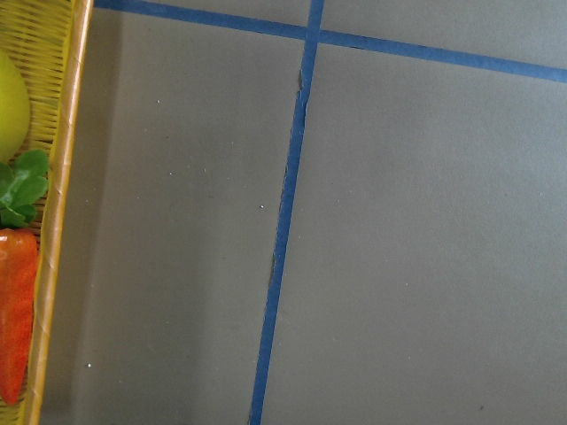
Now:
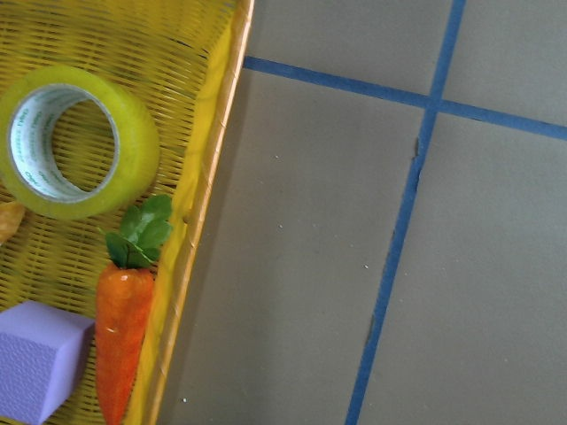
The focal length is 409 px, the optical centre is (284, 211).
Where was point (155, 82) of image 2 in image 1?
[17, 31]
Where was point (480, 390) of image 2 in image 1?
[386, 318]
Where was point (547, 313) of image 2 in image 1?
[442, 235]
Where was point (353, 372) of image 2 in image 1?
[260, 315]
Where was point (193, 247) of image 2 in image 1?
[61, 194]
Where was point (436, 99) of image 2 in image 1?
[315, 30]
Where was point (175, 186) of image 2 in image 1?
[52, 141]
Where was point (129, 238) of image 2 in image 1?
[2, 198]
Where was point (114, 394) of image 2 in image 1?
[6, 364]
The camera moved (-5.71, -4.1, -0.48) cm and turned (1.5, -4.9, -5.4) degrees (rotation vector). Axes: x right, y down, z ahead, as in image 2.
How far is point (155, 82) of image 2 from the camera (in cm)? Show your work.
In image 1: (17, 31)
Lens distortion: small
Without the rotation = (17, 31) rotated by (-1.5, 4.9, 5.4) degrees = (83, 31)
Parallax in x = 83 - 155 = -72 px
Pixels from centre = 83 - 284 = -201 px
Depth = (focal length * move right - pixels from centre * move ahead) / parallax = (409 * (-5.71) - (-201) * (-0.48)) / (-72) = (-2335.39 - 96.48) / (-72) = -2431.87 / (-72) = 33.8 cm
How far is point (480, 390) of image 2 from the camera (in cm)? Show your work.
In image 1: (386, 318)
Lens distortion: small
Without the rotation = (386, 318) rotated by (-1.5, 4.9, 5.4) degrees = (413, 343)
Parallax in x = 413 - 480 = -67 px
Pixels from centre = 413 - 284 = 129 px
Depth = (focal length * move right - pixels from centre * move ahead) / parallax = (409 * (-5.71) - 129 * (-0.48)) / (-67) = (-2335.39 - (-61.92)) / (-67) = -2273.47 / (-67) = 33.9 cm
